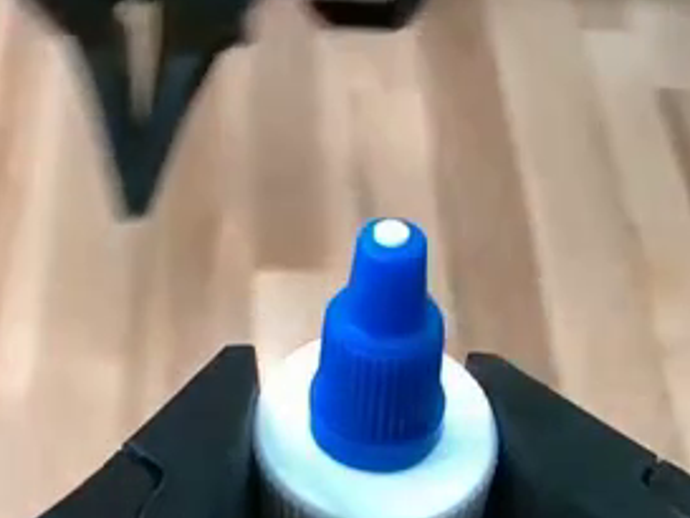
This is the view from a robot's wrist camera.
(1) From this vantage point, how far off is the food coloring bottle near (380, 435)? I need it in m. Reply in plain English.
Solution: Looks like 0.082 m.
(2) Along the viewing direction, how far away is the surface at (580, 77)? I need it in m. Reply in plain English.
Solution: It's 0.442 m away.
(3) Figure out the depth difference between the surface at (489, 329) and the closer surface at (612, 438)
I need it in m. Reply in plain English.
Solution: The surface at (489, 329) sits 0.281 m further back.
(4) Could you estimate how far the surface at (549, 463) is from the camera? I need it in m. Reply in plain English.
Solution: Estimated at 0.078 m.
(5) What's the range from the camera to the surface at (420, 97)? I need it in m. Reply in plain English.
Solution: Roughly 0.415 m from the viewpoint.
